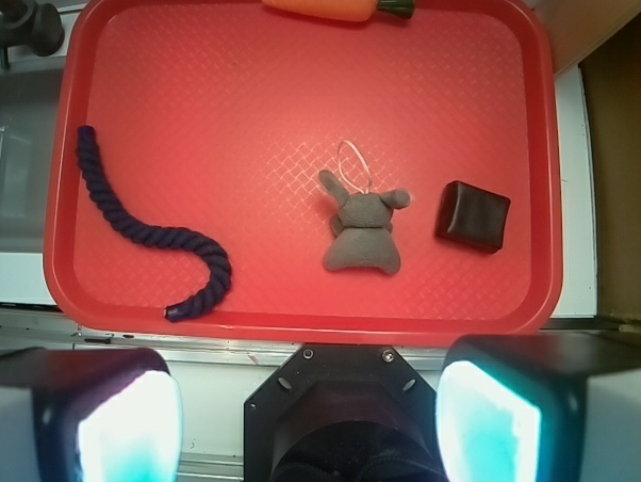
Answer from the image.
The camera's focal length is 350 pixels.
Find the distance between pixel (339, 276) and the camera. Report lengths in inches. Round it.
11 in
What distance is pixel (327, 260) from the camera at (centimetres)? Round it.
27 cm
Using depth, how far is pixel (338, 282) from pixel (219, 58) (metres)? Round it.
0.21 m
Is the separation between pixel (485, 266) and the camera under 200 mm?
no
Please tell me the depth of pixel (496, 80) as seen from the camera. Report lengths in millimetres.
301 mm
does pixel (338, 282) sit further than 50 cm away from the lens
no
